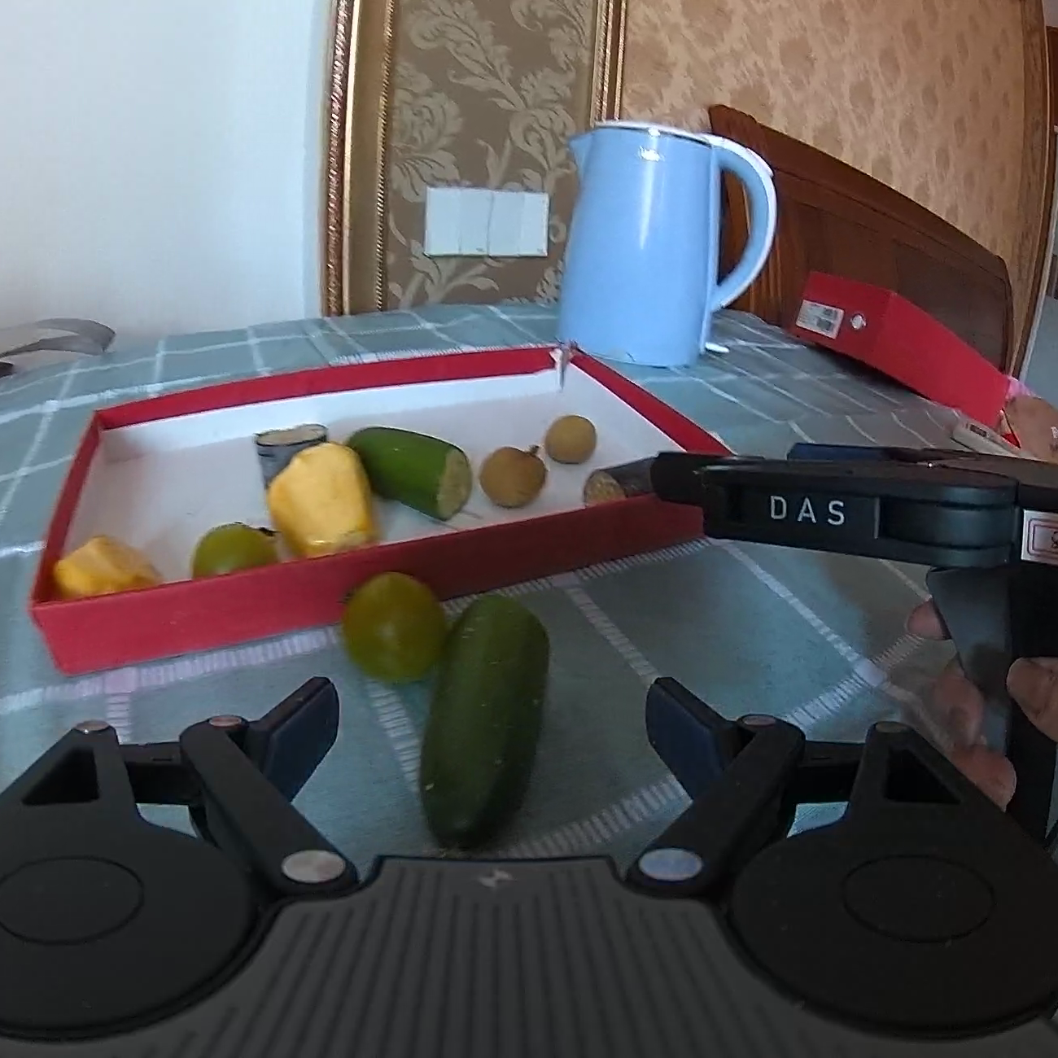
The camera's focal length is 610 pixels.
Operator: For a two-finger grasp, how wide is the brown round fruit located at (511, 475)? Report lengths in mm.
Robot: Something like 32 mm.
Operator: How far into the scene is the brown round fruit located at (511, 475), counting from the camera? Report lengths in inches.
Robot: That's 11.4 in.
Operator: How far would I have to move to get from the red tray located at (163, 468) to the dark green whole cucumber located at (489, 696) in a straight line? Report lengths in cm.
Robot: Looks like 25.1 cm.
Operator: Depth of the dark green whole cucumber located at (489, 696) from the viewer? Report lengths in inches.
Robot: I'd estimate 6.4 in.
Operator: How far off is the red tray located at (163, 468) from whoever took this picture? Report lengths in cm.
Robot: I'd estimate 30.9 cm.
